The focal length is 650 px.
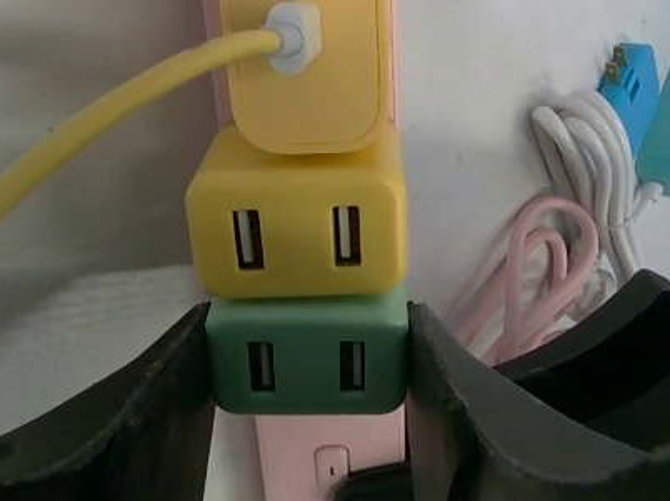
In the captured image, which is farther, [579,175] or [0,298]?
[579,175]

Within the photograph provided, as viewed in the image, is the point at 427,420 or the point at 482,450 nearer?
the point at 482,450

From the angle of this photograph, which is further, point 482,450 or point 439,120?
point 439,120

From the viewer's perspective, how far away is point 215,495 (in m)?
0.217

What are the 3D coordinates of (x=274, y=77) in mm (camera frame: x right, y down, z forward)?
(-10, -30, 110)

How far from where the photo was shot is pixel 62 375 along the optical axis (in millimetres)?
164

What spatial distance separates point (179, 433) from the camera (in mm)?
107

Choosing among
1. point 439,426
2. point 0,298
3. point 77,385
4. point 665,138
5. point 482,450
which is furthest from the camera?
point 665,138

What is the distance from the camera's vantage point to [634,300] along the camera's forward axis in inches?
8.49

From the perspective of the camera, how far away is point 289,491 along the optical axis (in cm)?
20.8

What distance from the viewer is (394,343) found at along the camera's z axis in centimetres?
12.5

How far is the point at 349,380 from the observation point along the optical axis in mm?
129

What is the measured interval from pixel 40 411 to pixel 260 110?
3.94 inches

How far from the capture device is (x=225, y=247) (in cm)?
12.2

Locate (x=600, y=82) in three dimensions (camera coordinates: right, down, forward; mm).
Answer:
(153, -97, 363)

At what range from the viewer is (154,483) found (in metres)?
0.093

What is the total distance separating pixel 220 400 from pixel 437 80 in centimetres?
16.1

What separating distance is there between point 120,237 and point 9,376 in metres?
0.041

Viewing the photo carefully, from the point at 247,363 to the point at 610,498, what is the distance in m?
0.092

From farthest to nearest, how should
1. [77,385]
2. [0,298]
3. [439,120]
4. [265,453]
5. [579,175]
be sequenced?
1. [579,175]
2. [439,120]
3. [265,453]
4. [77,385]
5. [0,298]

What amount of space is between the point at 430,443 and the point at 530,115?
0.778 feet

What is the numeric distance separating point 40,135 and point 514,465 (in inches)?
4.89

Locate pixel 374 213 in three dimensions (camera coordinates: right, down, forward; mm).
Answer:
(7, -7, 117)
